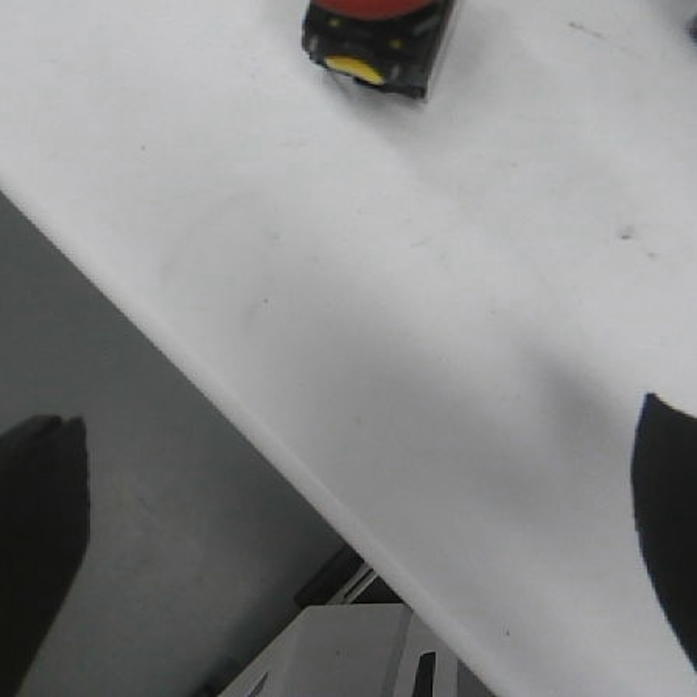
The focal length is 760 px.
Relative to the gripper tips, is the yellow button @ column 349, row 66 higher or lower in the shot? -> Higher.
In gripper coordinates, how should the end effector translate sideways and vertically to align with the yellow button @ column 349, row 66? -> 1 mm left and 59 mm up.
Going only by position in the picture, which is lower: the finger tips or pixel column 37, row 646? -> Pixel column 37, row 646.
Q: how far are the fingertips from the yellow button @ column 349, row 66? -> About 94 mm.
